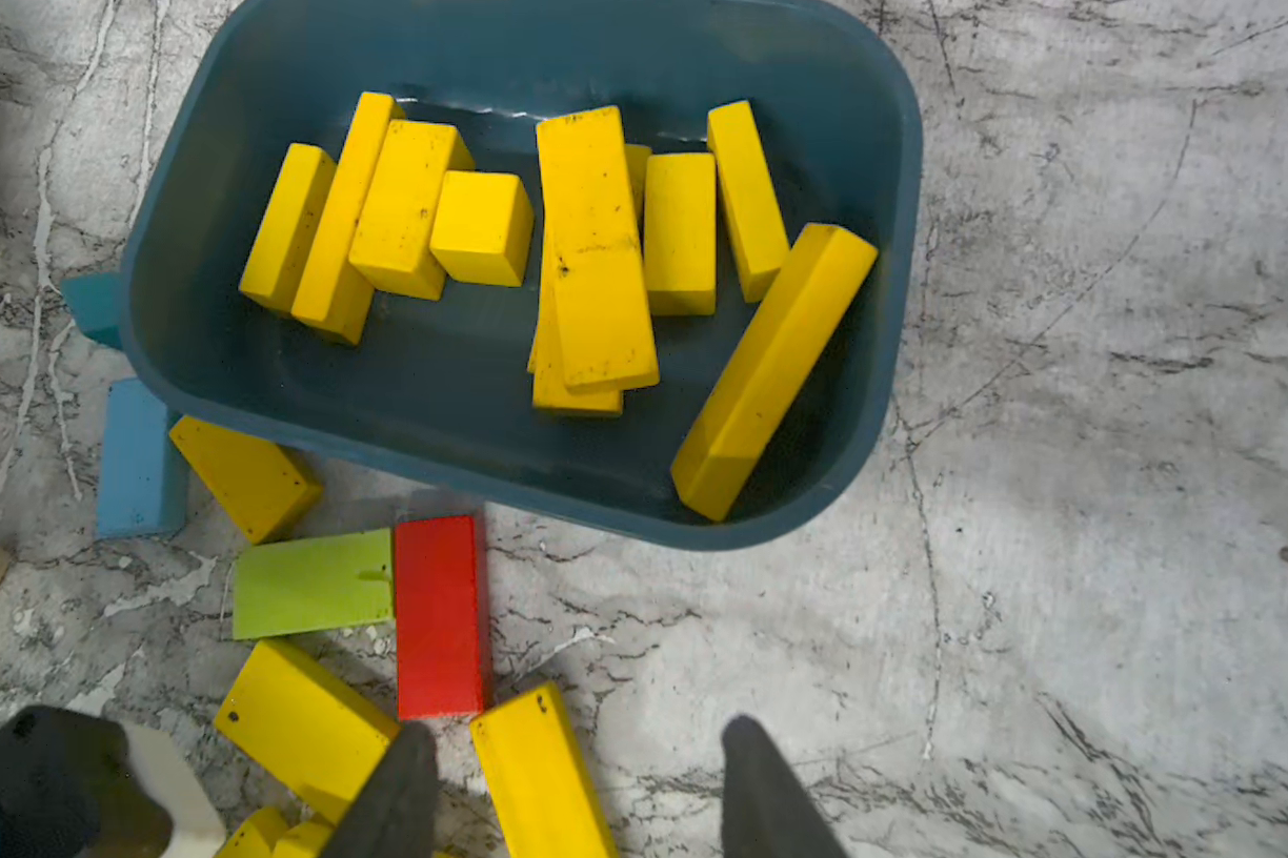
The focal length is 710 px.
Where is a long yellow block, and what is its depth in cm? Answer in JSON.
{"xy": [559, 845], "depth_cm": 21.7}
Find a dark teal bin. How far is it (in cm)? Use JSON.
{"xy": [496, 48], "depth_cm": 27.1}
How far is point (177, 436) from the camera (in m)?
0.276
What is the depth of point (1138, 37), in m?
0.271
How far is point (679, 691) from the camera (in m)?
0.236
